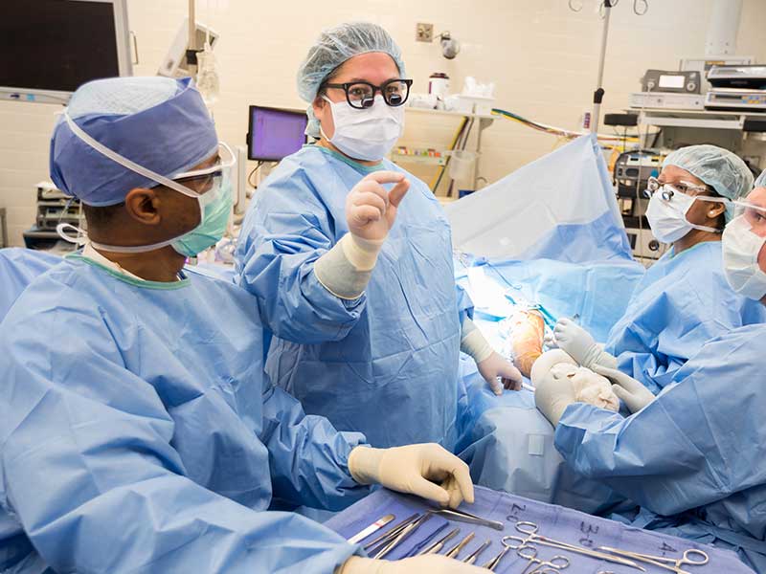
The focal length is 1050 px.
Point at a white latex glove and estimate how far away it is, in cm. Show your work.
Location: (362, 234)
Endpoints: (334, 295), (391, 171)
Size in the image = sqrt((391 - 334)**2 + (295 - 171)**2) = 136 px
Real size ~ 20.6 cm
Distance from the camera = focal length * real size / size in the image = 1050 * 20.6 / 136 = 159.0 cm
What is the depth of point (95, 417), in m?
1.286
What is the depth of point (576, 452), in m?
1.766
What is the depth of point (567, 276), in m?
2.754
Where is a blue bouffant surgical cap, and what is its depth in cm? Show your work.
Location: (132, 134)
Endpoints: (50, 166), (205, 107)
Size in the image = sqrt((205 - 50)**2 + (166 - 107)**2) = 166 px
Real size ~ 22.2 cm
Distance from the camera = focal length * real size / size in the image = 1050 * 22.2 / 166 = 140.4 cm
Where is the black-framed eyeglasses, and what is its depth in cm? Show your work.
Location: (370, 91)
Endpoints: (326, 87), (409, 92)
Size in the image = sqrt((409 - 326)**2 + (92 - 87)**2) = 83 px
Real size ~ 15.2 cm
Distance from the camera = focal length * real size / size in the image = 1050 * 15.2 / 83 = 192.3 cm
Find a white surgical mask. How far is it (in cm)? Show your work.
Location: (366, 128)
Endpoints: (320, 129), (403, 127)
Size in the image = sqrt((403 - 320)**2 + (129 - 127)**2) = 83 px
Real size ~ 15.2 cm
Distance from the camera = focal length * real size / size in the image = 1050 * 15.2 / 83 = 192.3 cm
